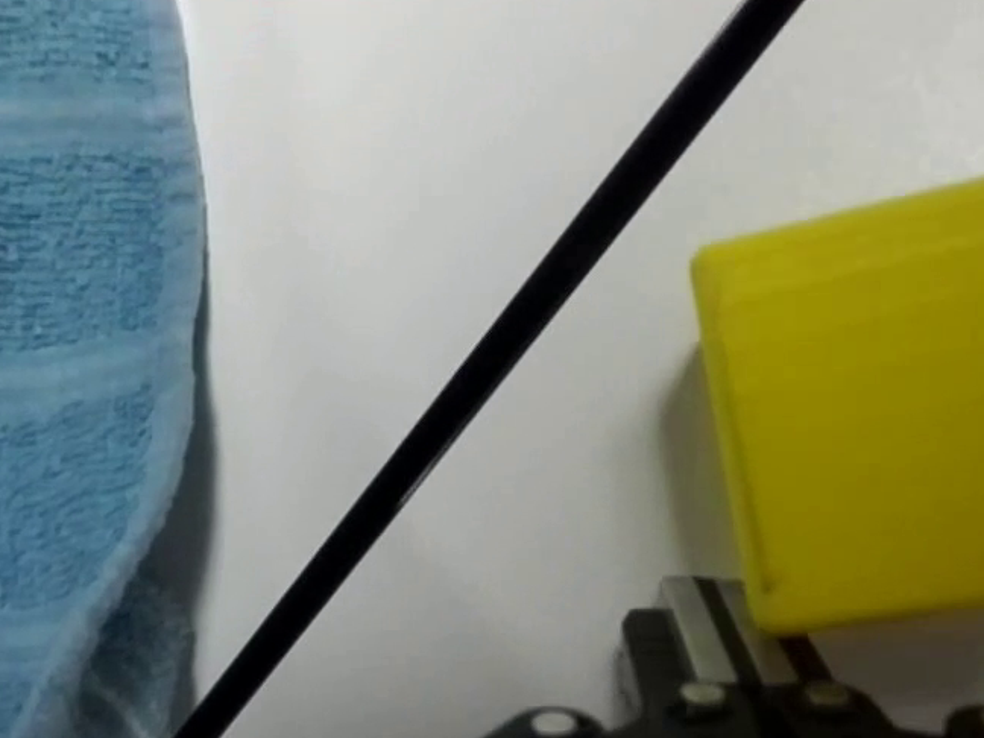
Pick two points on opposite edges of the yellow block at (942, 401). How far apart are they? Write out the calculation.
Real size ≈ 4.9 cm
Edge pixels: (905, 197), (981, 607)
Size in the image = √((981 − 905)² + (607 − 197)²) = 417 px
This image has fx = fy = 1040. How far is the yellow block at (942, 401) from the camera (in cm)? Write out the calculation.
Depth = focal length × real size / size in the image = 1040 × 4.9 / 417 = 12.2 cm
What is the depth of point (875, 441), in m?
0.12
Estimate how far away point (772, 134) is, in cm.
17.3
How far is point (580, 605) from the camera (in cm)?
18.5
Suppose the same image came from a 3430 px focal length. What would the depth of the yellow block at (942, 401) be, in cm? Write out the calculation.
Depth = focal length × real size / size in the image = 3430 × 4.9 / 417 = 40.3 cm
